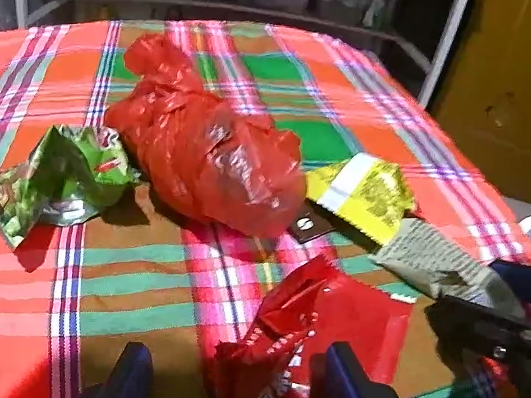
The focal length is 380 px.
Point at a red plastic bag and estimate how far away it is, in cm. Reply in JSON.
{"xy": [225, 167], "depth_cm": 13.3}
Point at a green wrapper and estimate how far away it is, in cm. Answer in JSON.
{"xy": [76, 172], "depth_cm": 13.1}
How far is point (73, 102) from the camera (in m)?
0.219
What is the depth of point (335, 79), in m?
0.298
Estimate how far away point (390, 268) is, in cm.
16.3
